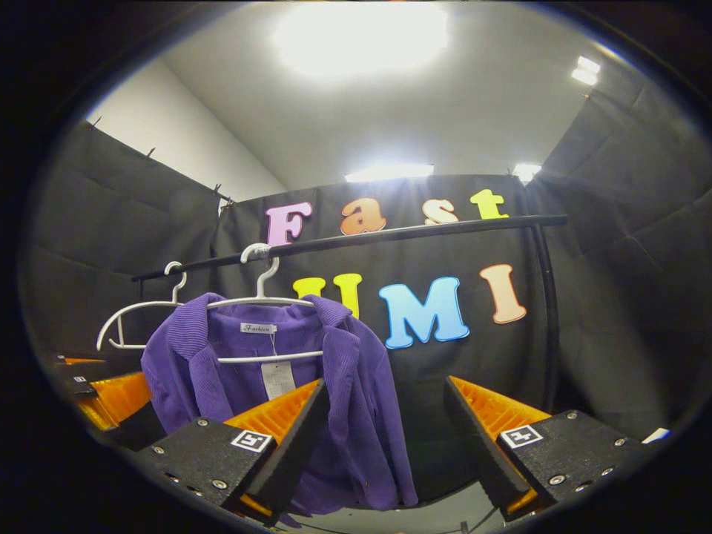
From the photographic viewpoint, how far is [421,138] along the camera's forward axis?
2.185 m

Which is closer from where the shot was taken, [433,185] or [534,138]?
[433,185]

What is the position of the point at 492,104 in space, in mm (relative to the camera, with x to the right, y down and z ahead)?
(1278, -1865, 1542)

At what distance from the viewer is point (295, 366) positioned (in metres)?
0.338

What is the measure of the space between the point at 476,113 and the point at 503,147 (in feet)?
2.379

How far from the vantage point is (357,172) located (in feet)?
9.166

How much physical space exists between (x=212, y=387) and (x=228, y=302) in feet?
0.448

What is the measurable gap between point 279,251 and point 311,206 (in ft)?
3.139

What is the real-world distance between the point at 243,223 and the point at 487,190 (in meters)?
1.395

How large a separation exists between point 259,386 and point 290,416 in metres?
0.249

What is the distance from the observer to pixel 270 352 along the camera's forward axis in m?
0.324

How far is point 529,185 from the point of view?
38.22 inches

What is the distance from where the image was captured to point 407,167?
2696mm

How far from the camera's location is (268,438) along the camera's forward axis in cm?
6.9

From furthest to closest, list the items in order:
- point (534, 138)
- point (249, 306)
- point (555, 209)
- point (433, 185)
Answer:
point (534, 138) > point (433, 185) > point (555, 209) > point (249, 306)

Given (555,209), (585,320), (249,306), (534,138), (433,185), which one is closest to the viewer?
(249,306)

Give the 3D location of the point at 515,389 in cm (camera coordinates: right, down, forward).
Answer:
(66.9, 60.4, 72.5)

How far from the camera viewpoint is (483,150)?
2271 millimetres

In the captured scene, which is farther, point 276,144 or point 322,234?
point 276,144

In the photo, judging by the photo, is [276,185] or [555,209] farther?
[276,185]

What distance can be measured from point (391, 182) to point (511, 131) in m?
2.042

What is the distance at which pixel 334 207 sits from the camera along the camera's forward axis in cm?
120.5

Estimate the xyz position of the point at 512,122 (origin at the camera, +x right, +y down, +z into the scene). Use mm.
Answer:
(1616, -1821, 1694)
